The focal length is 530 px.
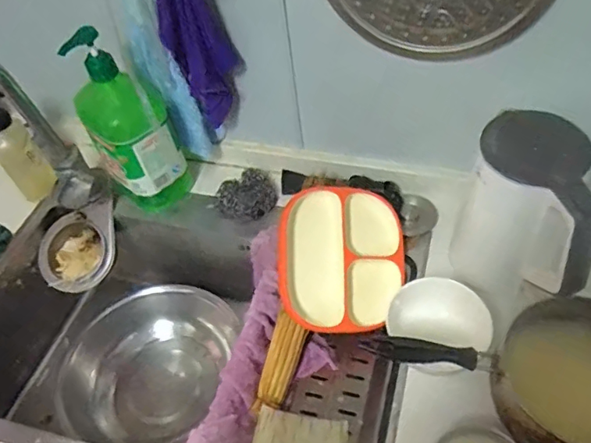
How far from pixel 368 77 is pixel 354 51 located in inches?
1.83

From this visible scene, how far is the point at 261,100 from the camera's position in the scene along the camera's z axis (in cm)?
80.4

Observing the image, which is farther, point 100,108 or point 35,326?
point 35,326

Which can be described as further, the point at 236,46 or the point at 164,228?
the point at 164,228

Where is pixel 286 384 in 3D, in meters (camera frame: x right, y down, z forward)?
(-0.012, 0.213, 0.686)

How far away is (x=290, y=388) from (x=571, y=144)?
0.459 meters

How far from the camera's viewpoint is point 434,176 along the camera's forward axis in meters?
0.785

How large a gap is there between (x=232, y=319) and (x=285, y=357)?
0.609 ft

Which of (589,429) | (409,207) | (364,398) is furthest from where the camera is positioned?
(409,207)

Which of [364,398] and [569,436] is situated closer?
[569,436]

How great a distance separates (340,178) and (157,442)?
486 mm

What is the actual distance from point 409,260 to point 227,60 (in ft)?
1.272

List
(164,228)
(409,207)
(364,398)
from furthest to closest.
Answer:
(164,228) > (409,207) > (364,398)

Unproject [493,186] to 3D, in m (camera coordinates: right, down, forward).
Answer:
(0.239, -0.043, 0.624)

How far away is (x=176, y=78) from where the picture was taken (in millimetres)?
781

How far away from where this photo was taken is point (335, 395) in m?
0.696

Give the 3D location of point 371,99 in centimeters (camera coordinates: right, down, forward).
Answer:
(11.2, -18.1, 77.1)

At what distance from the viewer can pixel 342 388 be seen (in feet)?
2.296

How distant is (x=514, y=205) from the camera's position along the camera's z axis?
2.022ft

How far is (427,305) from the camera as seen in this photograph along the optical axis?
64.9 centimetres

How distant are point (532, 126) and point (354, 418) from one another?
16.68 inches

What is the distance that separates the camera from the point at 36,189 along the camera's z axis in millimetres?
901

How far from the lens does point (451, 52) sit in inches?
25.70
